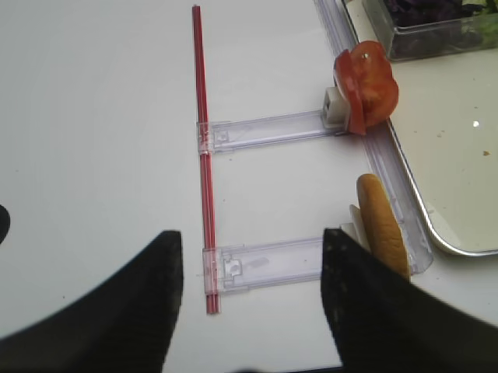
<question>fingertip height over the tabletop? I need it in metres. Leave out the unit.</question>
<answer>0.208</answer>
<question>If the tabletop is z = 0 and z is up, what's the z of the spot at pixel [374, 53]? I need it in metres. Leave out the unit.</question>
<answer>0.051</answer>
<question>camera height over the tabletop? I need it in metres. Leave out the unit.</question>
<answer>0.326</answer>
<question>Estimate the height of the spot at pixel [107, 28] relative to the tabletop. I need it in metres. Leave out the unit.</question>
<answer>0.000</answer>
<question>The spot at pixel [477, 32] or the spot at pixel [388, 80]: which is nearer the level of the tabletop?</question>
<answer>spot at pixel [477, 32]</answer>
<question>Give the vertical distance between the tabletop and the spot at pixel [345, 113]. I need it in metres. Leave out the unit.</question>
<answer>0.031</answer>
